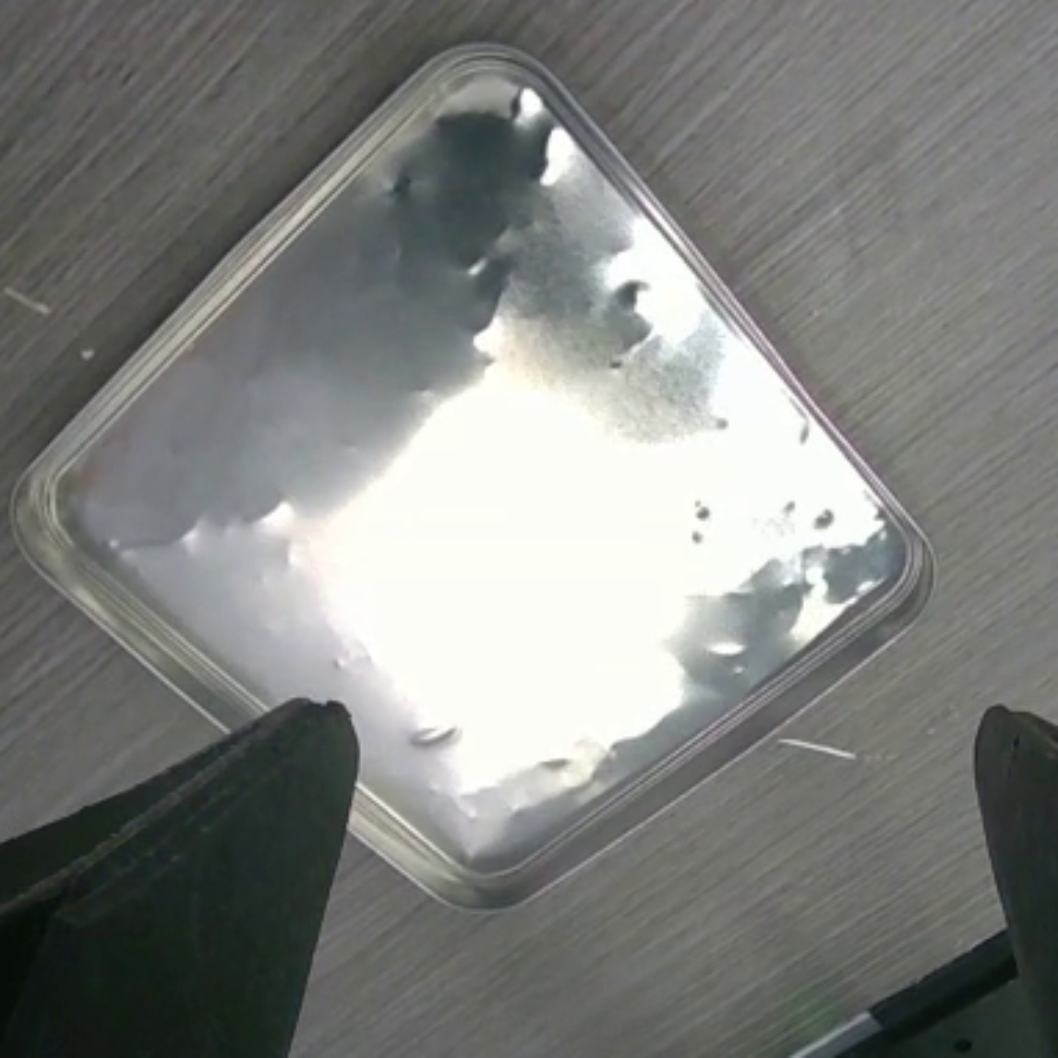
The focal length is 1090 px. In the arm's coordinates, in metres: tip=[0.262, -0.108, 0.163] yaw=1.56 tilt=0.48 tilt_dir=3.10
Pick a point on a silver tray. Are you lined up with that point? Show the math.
Silver tray: pixel (477, 474)
Where the gripper would land: (656, 440)
Offset right in the image ≈ -0.048 m
Offset up in the image ≈ -0.010 m
Image right, in the arm's axes = (cos(yaw), sin(yaw)) = (cos(1.56), sin(1.56)) = (0.011, 1.000)
Image up, in the arm's axes = (-sin(yaw), cos(yaw)) = (-1.000, 0.011)
Move = offset right × image right + offset up × image up = -0.048 × (0.011, 1.000) + (-0.010) × (-1.000, 0.011) = (0.009, -0.048) m
Target = tip + move = (0.262, -0.108) + (0.009, -0.048) = (0.271, -0.156) m
Distance to move = √(0.009² + (-0.048)²) = 0.049 m
Lined up (within 0.02 m)? 0.049 ≥ 0.02, so no
